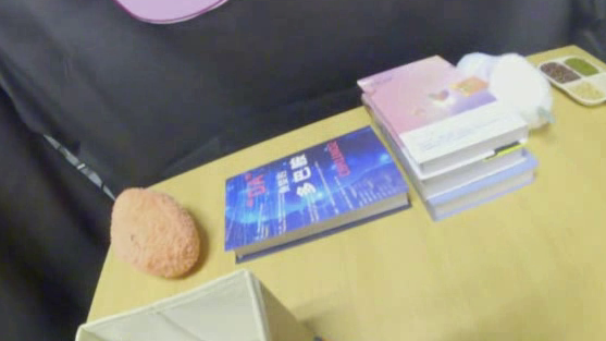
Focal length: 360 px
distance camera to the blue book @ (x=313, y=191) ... 509 mm.
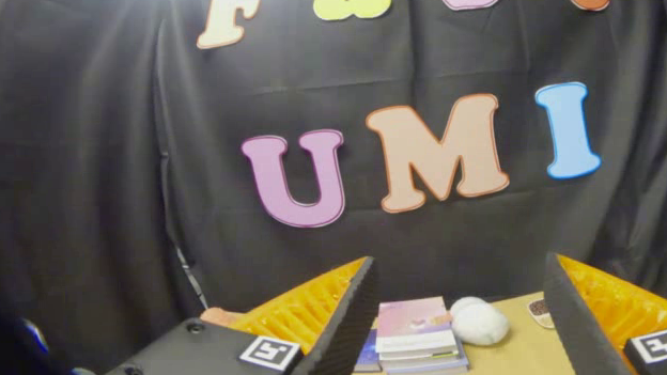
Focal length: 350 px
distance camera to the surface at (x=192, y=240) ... 1115 mm.
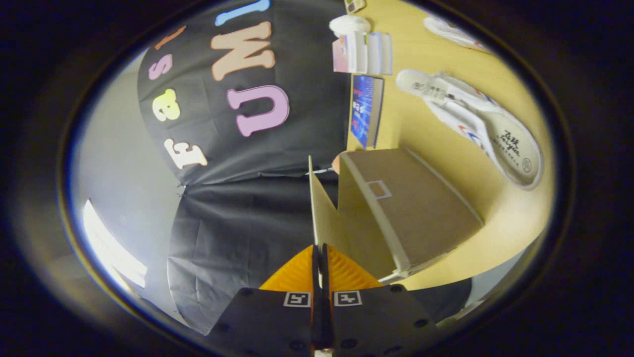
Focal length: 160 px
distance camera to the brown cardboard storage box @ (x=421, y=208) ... 182 mm.
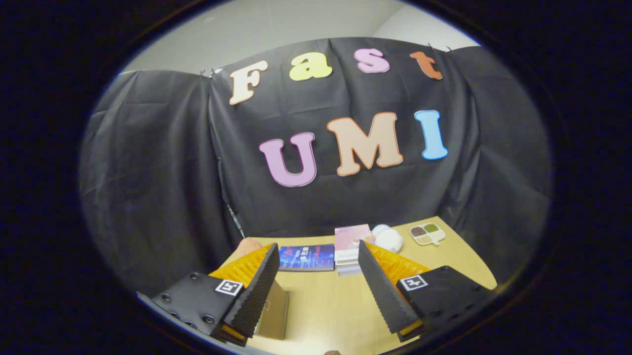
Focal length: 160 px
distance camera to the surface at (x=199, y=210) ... 719 mm.
